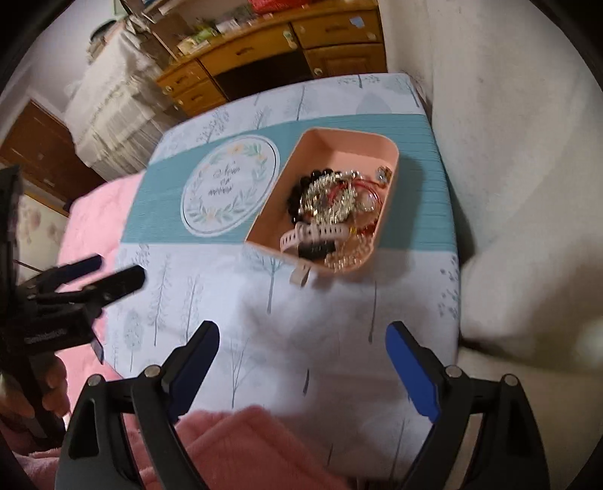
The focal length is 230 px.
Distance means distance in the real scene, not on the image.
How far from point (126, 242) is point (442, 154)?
64.1 cm

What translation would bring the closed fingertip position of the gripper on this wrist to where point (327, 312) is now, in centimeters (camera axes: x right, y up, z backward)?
(2.5, -2.0, -11.4)

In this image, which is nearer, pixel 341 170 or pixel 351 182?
pixel 351 182

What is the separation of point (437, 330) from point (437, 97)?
293mm

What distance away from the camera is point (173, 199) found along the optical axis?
39.5 cm

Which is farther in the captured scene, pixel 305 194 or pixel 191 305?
pixel 191 305

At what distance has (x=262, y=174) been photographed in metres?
0.33

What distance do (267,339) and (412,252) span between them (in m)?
0.19

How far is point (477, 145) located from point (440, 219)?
98 mm

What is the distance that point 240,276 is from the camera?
0.29 metres

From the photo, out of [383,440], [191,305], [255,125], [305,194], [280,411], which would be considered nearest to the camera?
[383,440]

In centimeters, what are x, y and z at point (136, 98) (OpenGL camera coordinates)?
(-98.1, 94.8, -83.3)

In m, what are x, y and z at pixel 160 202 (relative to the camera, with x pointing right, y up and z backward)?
(-0.302, 0.120, -0.412)

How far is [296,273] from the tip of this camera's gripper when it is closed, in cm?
10.8

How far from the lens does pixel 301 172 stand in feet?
0.94

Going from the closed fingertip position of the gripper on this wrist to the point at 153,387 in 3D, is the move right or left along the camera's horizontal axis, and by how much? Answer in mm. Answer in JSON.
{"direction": "left", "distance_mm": 53}

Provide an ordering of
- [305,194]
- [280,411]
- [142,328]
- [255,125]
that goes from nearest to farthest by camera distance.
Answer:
1. [280,411]
2. [305,194]
3. [142,328]
4. [255,125]

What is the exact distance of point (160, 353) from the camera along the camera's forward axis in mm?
303

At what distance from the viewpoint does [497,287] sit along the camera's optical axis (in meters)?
0.13

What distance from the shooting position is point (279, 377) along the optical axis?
237 mm

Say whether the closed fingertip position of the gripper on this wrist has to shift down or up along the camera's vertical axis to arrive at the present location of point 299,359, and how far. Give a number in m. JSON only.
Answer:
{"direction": "down", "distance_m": 0.073}

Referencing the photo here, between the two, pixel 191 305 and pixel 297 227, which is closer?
pixel 297 227

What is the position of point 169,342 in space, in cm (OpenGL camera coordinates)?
(-21.1, -13.1, -30.3)

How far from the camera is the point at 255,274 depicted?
0.934 ft

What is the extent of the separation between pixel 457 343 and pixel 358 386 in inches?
4.45

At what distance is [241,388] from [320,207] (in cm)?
23.9

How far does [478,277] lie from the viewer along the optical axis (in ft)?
0.55
